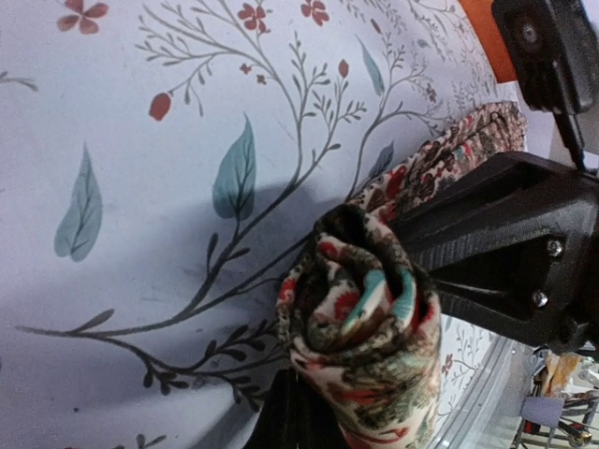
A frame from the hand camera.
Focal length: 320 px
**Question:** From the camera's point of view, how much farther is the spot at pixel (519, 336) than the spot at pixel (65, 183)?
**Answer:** 42 millimetres

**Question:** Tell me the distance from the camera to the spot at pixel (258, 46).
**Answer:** 97 millimetres

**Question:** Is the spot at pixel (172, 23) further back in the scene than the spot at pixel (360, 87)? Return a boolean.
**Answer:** false

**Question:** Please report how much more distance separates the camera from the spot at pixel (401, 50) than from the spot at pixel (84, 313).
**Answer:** 100 millimetres

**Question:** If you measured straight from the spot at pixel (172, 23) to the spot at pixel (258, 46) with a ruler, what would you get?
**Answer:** 31 millimetres

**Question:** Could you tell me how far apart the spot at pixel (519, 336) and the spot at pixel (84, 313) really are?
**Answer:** 149 millimetres

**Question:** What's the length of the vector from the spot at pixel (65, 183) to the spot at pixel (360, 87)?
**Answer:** 121 millimetres

